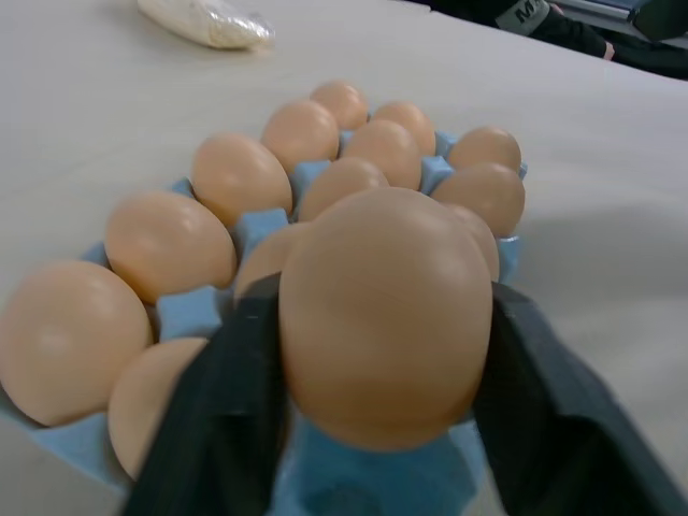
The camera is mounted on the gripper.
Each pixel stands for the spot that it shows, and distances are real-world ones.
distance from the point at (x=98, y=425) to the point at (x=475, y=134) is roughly 20.3cm
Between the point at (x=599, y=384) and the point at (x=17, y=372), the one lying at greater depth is the point at (x=17, y=372).
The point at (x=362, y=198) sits 7.9cm from the camera.
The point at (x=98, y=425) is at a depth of 10.0cm.
